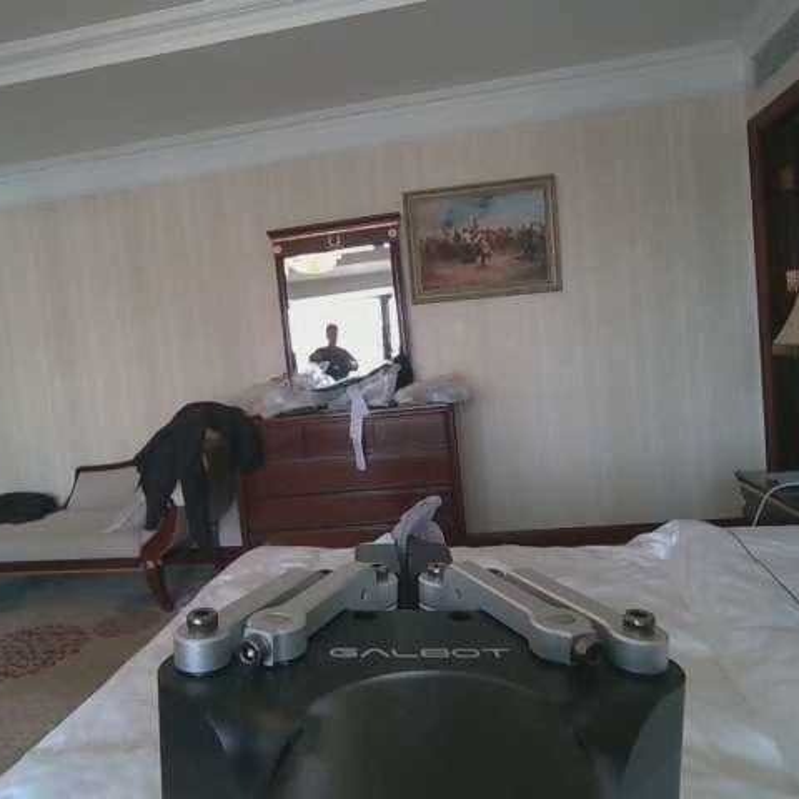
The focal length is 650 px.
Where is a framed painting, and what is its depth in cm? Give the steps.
Position in the image: (481, 240)
Opposite edges: (408, 247), (556, 233)
Apparent size = sqrt((556 - 408)^2 + (247 - 233)^2) = 149 px
Physical size: about 79.6 cm
Distance from the camera = focal length * physical size / apparent size = 650 * 79.6 / 149 = 347.2 cm
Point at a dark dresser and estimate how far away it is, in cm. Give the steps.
Position in the image: (308, 498)
Opposite edges: (246, 477), (459, 474)
Apparent size = sqrt((459 - 246)^2 + (477 - 474)^2) = 213 px
Physical size: about 110.0 cm
Distance from the camera = focal length * physical size / apparent size = 650 * 110.0 / 213 = 335.7 cm
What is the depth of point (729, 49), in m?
3.27
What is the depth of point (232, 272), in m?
3.83
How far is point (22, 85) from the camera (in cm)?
288.8
